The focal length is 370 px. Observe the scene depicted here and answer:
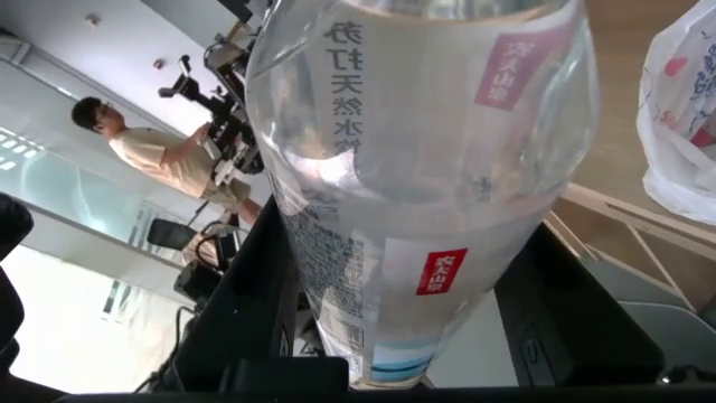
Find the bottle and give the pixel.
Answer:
(424, 178)

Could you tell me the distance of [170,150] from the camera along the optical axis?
2.145 metres

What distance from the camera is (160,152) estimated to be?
2.139 metres

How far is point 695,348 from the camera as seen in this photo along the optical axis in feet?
2.865

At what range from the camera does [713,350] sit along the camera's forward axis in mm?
852

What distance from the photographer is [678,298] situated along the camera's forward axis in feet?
3.002

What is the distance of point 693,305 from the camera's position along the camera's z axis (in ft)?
2.974

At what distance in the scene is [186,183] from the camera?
2281 mm

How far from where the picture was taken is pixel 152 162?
2.151 m
